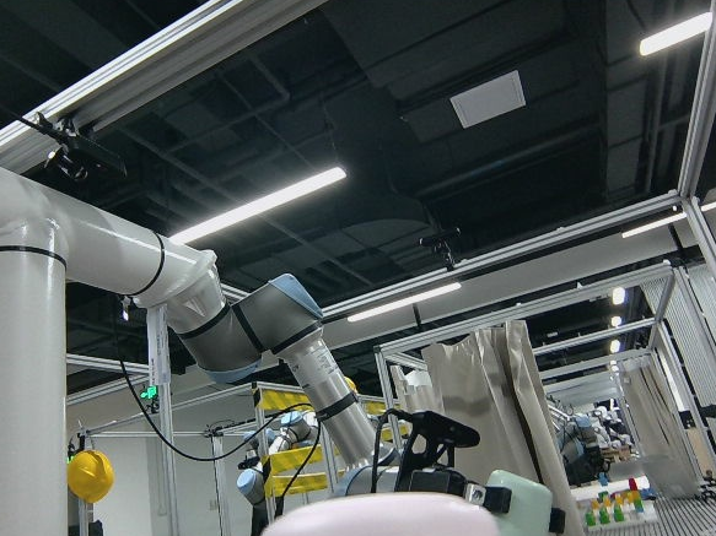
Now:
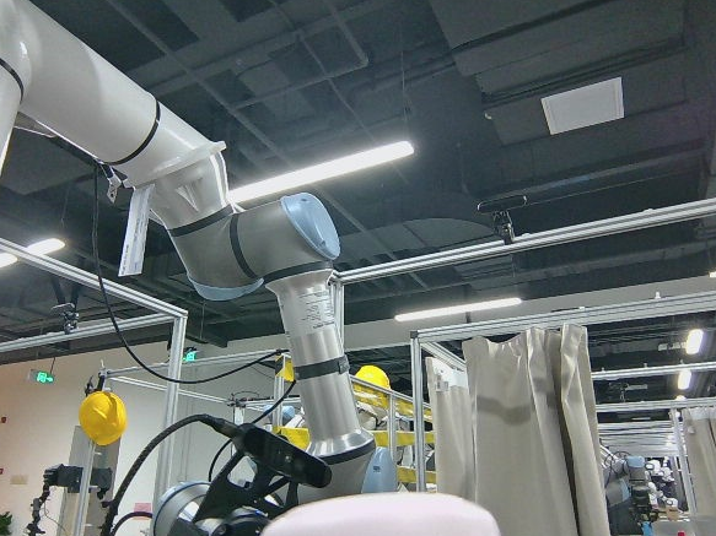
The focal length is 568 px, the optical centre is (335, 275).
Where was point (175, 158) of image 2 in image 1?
[181, 279]
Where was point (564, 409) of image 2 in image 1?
[518, 396]
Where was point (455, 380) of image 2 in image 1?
[418, 381]
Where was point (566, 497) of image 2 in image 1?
[532, 471]
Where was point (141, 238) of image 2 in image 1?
[165, 352]
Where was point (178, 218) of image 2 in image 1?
[188, 325]
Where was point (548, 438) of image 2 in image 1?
[509, 423]
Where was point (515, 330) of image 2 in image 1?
[465, 332]
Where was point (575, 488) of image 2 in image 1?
[538, 462]
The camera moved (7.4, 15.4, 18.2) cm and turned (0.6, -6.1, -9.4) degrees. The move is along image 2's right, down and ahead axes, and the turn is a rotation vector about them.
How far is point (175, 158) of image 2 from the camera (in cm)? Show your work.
Match in image 1: (181, 279)
Lens distortion: small
Without the rotation = (181, 279) rotated by (-0.6, 6.1, 9.4) degrees = (245, 265)
Parallax in y = 265 - 158 = 107 px
Pixels from centre = 265 - 275 = -10 px
Depth = (focal length × move down - pixels from centre × move ahead) / parallax = (568 × 15.4 - (-10) × 18.2) / 107 = (8747.2 - (-182)) / 107 = 8929.2 / 107 = 83.5 cm
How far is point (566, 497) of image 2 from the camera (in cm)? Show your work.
Match in image 1: (532, 471)
Lens distortion: small
Without the rotation = (532, 471) rotated by (-0.6, 6.1, 9.4) degrees = (566, 522)
Parallax in y = 522 - 497 = 25 px
Pixels from centre = 522 - 275 = 247 px
Depth = (focal length × move down - pixels from centre × move ahead) / parallax = (568 × 15.4 - 247 × 18.2) / 25 = (8747.2 - 4495.4) / 25 = 4251.8 / 25 = 170.1 cm
